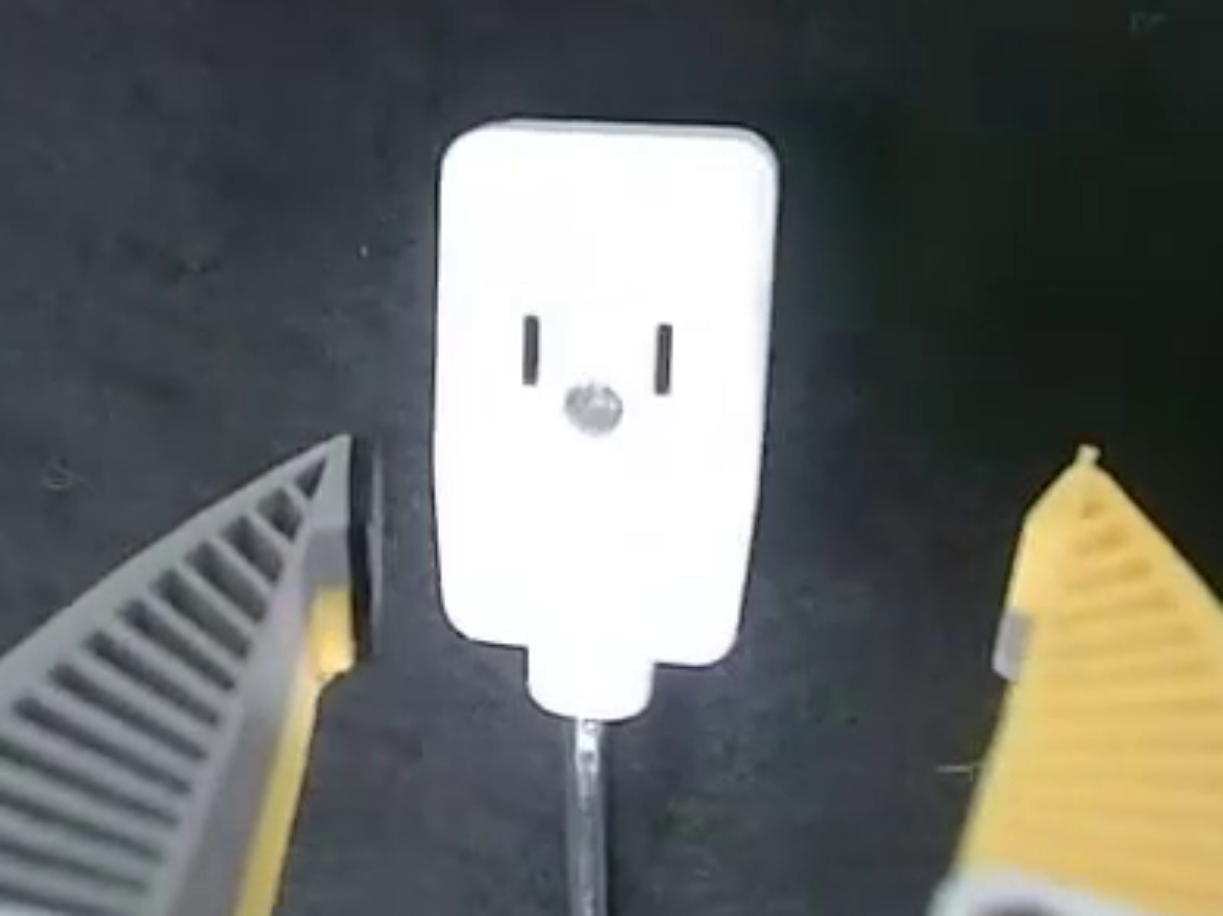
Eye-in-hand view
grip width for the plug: 2.7 centimetres
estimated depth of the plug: 11.3 centimetres
